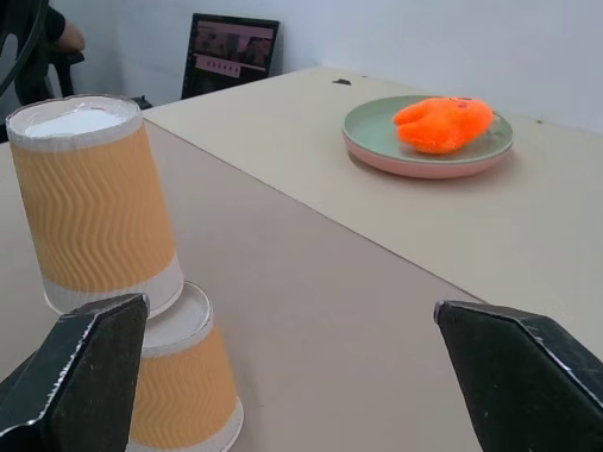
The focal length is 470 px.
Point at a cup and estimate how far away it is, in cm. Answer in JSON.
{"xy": [82, 157], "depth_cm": 16.7}
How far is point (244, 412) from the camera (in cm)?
28.2
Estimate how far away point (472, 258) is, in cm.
40.1
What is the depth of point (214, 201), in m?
0.501
